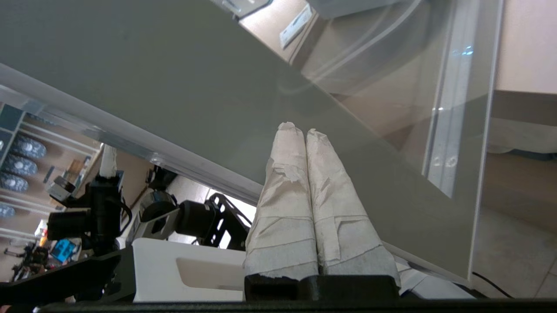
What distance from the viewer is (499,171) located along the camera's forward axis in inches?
29.55

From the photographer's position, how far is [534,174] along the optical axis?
67.1cm

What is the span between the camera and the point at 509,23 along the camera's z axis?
35.8 centimetres

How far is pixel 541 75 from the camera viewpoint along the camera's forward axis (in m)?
0.305

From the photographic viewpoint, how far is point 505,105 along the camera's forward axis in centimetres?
34.4

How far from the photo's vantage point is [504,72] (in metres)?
0.336

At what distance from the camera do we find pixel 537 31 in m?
0.328

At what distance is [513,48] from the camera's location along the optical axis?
0.341 meters

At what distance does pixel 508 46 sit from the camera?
34.7 cm
